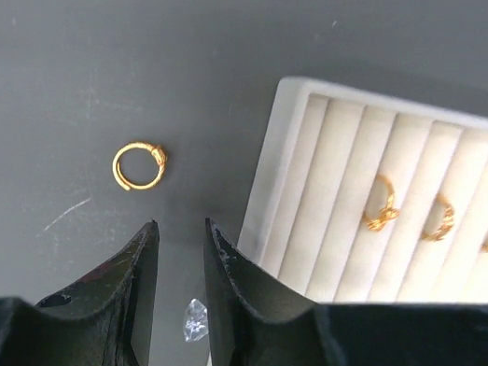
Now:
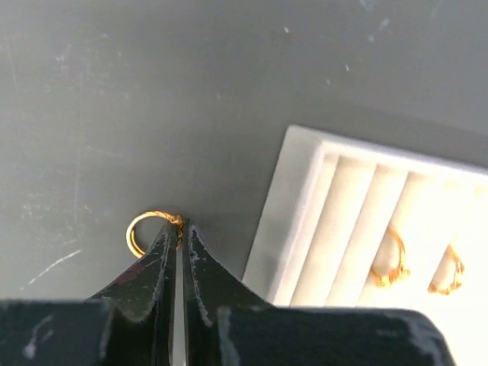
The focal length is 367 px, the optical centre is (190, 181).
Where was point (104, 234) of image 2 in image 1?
[112, 183]
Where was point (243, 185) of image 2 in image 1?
[239, 135]
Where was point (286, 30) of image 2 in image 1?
out of view
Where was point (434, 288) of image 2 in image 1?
[425, 235]
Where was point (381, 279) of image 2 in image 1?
[372, 224]
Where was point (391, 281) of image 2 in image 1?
[382, 223]
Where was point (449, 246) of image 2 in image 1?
[439, 193]
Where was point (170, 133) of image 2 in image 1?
[171, 86]
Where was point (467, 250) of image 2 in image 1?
[457, 197]
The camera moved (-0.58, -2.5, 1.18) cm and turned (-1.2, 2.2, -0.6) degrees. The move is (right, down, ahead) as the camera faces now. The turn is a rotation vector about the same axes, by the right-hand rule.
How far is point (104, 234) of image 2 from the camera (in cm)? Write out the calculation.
In image 1: (112, 183)
Lens distortion: small
Without the rotation = (112, 183) rotated by (1.2, -2.2, 0.6) degrees = (97, 174)
Parallax in y = 174 - 234 = -60 px
Pixels from centre = 174 - 181 = -7 px
Depth = (focal length * move down - pixels from centre * move ahead) / parallax = (367 * (-2.5) - (-7) * 1.18) / (-60) = (-917.5 - (-8.26)) / (-60) = -909.24 / (-60) = 15.2 cm
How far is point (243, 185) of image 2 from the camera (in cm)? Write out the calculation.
In image 1: (239, 135)
Lens distortion: small
Without the rotation = (239, 135) rotated by (1.2, -2.2, 0.6) degrees = (225, 128)
Parallax in y = 128 - 185 = -57 px
Pixels from centre = 128 - 181 = -53 px
Depth = (focal length * move down - pixels from centre * move ahead) / parallax = (367 * (-2.5) - (-53) * 1.18) / (-57) = (-917.5 - (-62.54)) / (-57) = -854.96 / (-57) = 15.0 cm
